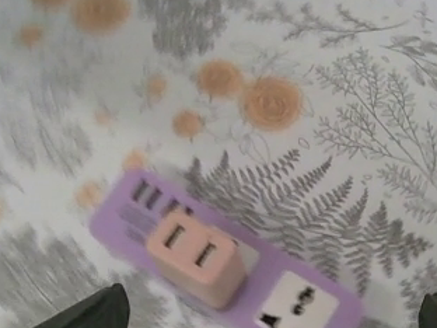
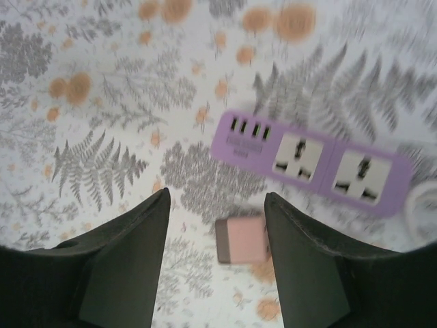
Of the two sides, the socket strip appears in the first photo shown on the left.
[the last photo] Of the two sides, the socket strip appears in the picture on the right.
